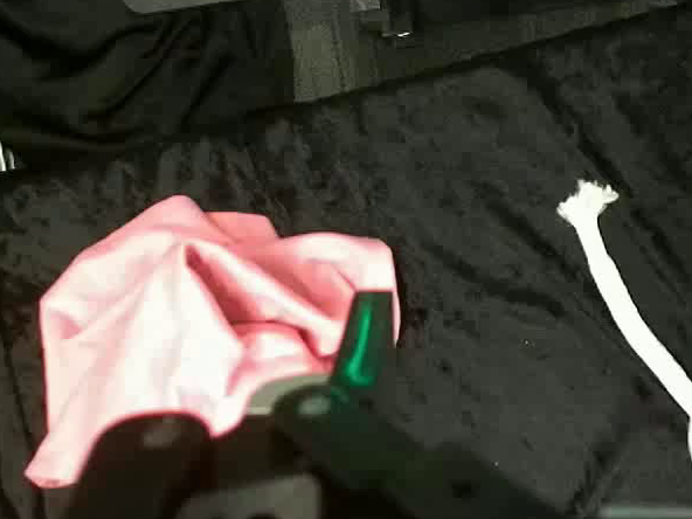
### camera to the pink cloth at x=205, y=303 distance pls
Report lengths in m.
0.435 m or so.

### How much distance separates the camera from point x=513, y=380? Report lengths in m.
The camera is 0.499 m from point x=513, y=380.

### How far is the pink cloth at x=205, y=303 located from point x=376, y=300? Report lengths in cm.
29.2 cm or so.

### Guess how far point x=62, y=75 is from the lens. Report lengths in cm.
I'd estimate 149.8 cm.

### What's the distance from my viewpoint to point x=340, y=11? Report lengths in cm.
Depth: 140.1 cm.

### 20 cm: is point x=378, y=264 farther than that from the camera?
yes

